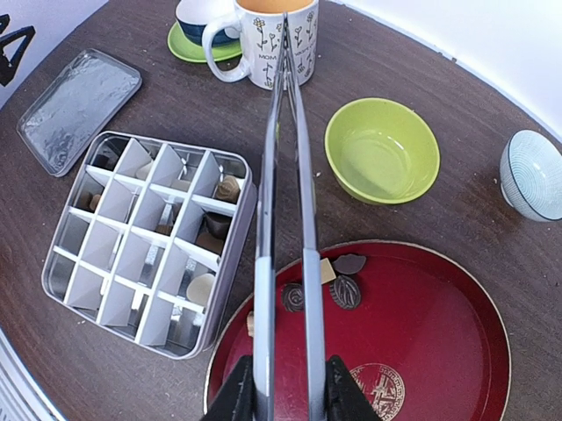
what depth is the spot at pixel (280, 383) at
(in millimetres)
Around 244 millimeters
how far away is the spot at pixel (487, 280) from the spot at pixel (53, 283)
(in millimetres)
Around 460 millimeters
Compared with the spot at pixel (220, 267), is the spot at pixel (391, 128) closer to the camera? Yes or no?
No
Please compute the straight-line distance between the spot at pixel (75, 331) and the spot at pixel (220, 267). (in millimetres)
Around 213 millimeters
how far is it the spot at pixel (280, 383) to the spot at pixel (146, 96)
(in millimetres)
Around 378 millimeters
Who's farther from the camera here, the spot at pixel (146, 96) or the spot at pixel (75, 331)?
The spot at pixel (146, 96)
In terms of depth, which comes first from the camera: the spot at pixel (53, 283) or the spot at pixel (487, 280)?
The spot at pixel (53, 283)
